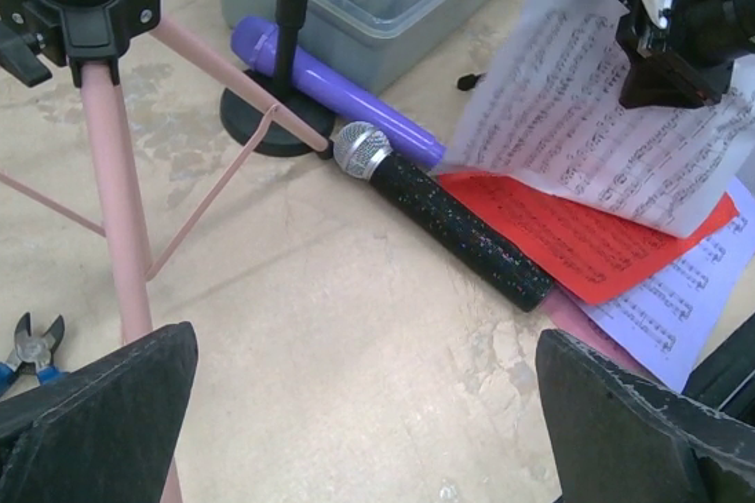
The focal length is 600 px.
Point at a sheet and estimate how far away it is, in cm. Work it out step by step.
Position in the image: (644, 161)
Edges: (489, 68), (732, 177)
Size in the image = √((732 − 489)² + (177 − 68)²) = 266 px
True size ≈ 24.4 cm
Distance from the camera = focal length × true size ÷ size in the image = 600 × 24.4 ÷ 266 = 55.0 cm
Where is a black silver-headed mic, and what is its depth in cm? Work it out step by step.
Position in the image: (368, 161)
Edges: (339, 132), (547, 296)
Size in the image = √((547 − 339)² + (296 − 132)²) = 265 px
True size ≈ 23.2 cm
Distance from the camera = focal length × true size ÷ size in the image = 600 × 23.2 ÷ 265 = 52.5 cm
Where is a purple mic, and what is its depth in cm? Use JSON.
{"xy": [320, 81], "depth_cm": 55.6}
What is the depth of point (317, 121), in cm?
56.7
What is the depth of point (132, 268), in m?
0.27
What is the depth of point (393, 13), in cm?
51.7
